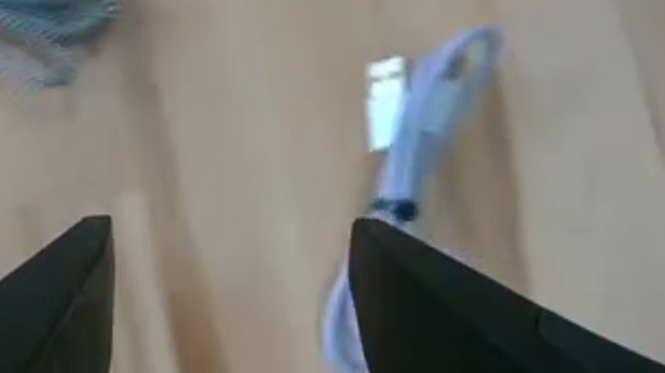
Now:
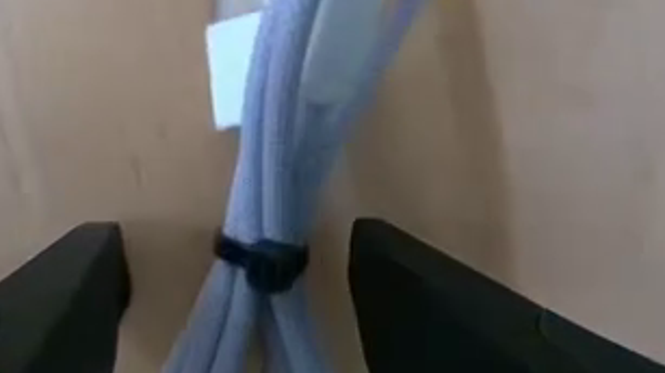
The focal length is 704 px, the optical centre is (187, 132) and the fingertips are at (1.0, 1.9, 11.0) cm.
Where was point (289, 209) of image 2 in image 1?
[412, 182]
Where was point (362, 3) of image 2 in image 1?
[450, 91]
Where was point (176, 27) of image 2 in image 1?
[345, 105]
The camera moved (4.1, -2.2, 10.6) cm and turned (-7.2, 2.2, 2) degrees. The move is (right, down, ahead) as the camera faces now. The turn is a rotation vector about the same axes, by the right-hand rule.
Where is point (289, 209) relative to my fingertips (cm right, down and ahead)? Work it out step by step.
Match in image 1: (412, 182)
Lens distortion: small
With the camera's turn undone = (412, 182) rotated by (7.2, -2.2, -2) degrees = (383, 86)
Parallax in y = 86 - 209 = -123 px
Pixels from centre = 86 - 132 = -46 px
Depth = (focal length · move down - pixels from centre · move ahead) / parallax = (704 · (-2.2) - (-46) · 10.6) / (-123) = (-1548.8 - (-487.6)) / (-123) = -1061.2 / (-123) = 8.6 cm
Right of the camera = (x - centre x) · depth / focal length = (289 - 187) · 8.6 / 704 = 1.2 cm
Down from the camera = (y - centre y) · depth / focal length = (209 - 132) · 8.6 / 704 = 0.9 cm
Offset = (right, down, depth) - fingertips = (1.2, 0.9, 8.6) - (1.0, 1.9, 11.0) = (0.2, -1.0, -2.4) cm
Would the fingertips close on that exact spot? maybe
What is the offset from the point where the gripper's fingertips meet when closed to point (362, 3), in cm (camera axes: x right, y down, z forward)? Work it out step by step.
Match in image 1: (450, 91)
Lens distortion: too large to triangulate
Depth by eye ≈ 9.4 cm
Right of the camera = (x - centre x) · depth / focal length = (362 - 187) · 9.4 / 704 = 2.3 cm
Down from the camera = (y - centre y) · depth / focal length = (3 - 132) · 9.4 / 704 = -1.7 cm
Offset = (right, down, depth) - fingertips = (2.3, -1.7, 9.4) - (1.0, 1.9, 11.0) = (1.3, -3.6, -1.6) cm
Would the fingertips close on that exact spot? no
